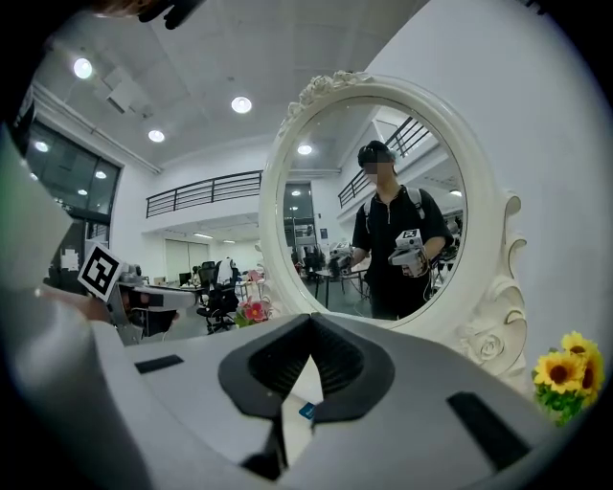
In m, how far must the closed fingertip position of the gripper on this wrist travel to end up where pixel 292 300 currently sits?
0.272

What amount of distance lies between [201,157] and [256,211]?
3047mm

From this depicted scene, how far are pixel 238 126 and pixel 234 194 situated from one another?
2.249m

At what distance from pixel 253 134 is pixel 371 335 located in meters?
5.574

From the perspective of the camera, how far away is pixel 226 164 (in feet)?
12.935

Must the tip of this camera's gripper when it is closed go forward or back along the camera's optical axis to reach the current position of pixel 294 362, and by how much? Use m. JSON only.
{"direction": "back", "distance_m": 0.025}

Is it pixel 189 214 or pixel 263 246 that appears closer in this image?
pixel 263 246

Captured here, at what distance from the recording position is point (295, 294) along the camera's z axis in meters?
0.373

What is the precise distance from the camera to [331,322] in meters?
0.090

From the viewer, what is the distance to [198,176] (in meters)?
3.804

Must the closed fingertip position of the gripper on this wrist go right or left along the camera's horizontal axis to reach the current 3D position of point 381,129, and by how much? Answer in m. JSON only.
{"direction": "right", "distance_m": 2.076}

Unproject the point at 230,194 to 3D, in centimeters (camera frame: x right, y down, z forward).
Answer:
(-230.4, -142.8, 380.6)

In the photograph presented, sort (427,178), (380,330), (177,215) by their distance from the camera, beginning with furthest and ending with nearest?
1. (177,215)
2. (427,178)
3. (380,330)

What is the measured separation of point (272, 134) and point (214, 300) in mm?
4947

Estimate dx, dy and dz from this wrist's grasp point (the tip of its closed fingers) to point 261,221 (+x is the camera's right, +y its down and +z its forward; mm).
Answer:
(-140, -122, 328)

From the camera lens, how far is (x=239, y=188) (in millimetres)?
3867

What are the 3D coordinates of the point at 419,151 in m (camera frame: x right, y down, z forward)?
(2.264, -1.904, 2.269)

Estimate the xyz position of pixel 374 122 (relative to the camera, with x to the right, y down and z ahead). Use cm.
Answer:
(191.9, -354.0, 330.1)

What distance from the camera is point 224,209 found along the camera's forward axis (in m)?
3.692

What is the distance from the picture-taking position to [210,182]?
3765 mm

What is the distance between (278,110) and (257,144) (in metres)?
1.323

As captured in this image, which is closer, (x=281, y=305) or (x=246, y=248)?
(x=281, y=305)

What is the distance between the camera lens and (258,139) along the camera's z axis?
13.300ft

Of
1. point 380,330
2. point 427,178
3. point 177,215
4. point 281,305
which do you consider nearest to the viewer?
point 380,330

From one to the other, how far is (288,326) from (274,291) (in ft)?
1.119

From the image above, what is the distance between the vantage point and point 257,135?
12.931 feet

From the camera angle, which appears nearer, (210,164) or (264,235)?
(264,235)
